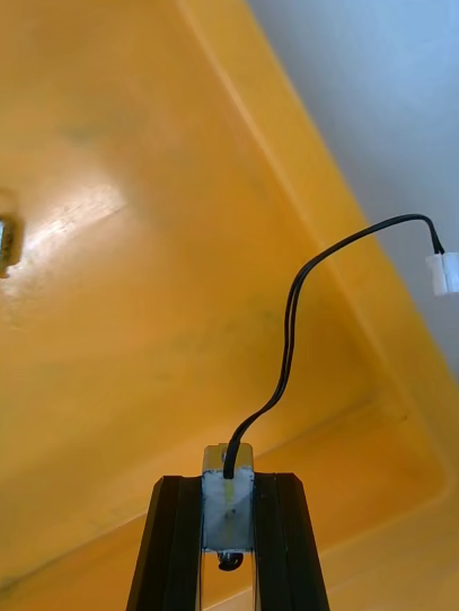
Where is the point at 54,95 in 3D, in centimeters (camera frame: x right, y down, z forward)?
(-7.3, -8.7, 17.9)

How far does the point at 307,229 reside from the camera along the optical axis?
0.416 feet

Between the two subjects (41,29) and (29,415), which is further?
(29,415)

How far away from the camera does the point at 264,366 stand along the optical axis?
0.208 meters

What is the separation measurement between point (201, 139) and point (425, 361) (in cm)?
12.1

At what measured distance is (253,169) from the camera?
0.603ft

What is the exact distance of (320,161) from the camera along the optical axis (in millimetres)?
121

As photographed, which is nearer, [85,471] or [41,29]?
[41,29]

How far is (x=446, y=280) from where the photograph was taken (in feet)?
0.646

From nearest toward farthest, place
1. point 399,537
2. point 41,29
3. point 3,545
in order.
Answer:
1. point 399,537
2. point 41,29
3. point 3,545

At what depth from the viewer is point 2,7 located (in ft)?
0.561

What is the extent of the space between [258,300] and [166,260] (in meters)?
0.045

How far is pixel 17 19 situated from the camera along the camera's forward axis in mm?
172

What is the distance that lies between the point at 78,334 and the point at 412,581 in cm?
16.5

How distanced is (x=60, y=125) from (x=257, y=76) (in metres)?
0.104

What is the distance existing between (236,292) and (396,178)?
8.5 centimetres

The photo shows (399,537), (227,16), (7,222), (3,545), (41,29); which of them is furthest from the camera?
(3,545)

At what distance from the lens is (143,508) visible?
0.758ft

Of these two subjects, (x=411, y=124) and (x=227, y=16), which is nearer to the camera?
(x=227, y=16)

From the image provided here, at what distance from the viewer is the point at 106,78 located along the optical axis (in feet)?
0.578

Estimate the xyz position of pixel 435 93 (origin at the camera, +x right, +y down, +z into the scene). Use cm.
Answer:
(8.5, -8.7, 17.6)

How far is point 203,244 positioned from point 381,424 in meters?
0.109

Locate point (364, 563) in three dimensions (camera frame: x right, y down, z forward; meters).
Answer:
(0.047, 0.089, 0.156)
